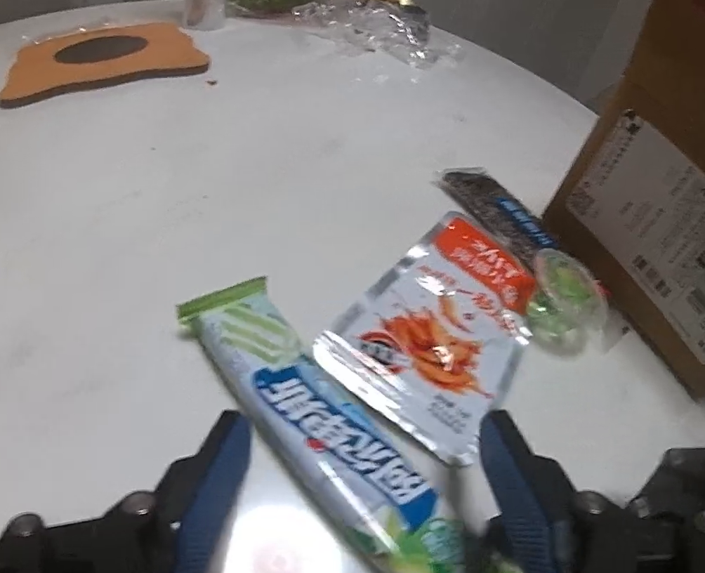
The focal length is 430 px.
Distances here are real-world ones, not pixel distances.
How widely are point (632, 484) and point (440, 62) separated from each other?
21.27 inches

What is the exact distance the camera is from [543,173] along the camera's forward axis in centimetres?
33.2

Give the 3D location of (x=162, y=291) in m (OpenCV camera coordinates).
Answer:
(-0.075, 0.002, 0.157)

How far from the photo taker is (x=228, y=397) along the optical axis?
13.5cm

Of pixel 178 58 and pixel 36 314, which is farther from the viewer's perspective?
pixel 178 58

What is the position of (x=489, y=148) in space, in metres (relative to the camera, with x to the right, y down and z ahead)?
(0.114, -0.117, 0.336)

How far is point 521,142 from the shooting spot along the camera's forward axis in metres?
0.374

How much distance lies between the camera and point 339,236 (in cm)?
20.5

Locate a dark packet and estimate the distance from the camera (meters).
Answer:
(500,209), 0.241 meters

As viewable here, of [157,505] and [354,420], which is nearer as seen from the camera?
[157,505]

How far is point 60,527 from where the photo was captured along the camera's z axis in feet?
0.217

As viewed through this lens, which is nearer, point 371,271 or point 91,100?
point 371,271

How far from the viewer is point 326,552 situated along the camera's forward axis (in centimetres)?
10.7

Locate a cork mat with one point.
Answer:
(106, 62)

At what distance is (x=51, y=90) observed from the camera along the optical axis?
248 millimetres

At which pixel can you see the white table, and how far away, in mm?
[85,265], 156 mm

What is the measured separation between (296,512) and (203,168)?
0.589 ft

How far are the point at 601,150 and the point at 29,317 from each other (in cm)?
28.8

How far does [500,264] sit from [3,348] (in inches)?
8.77

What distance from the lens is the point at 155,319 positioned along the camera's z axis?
14.8 centimetres
